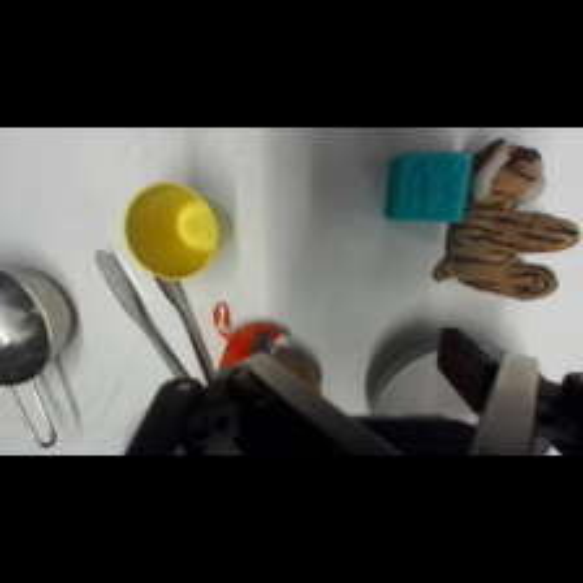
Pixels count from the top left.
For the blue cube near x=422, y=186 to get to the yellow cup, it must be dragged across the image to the left.
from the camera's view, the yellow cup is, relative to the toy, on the left.
